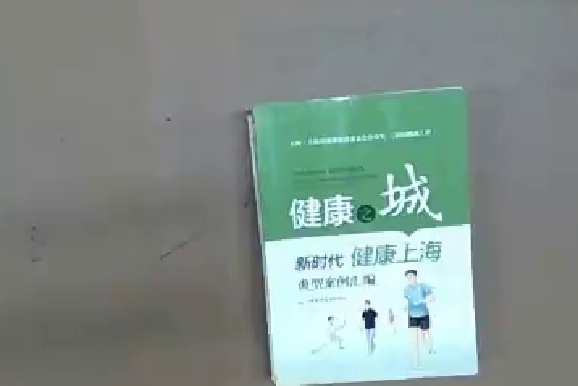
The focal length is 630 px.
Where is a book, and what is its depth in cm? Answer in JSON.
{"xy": [360, 175], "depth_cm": 51.2}
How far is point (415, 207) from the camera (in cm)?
51.5
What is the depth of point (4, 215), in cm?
55.8
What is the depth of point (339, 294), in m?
0.52
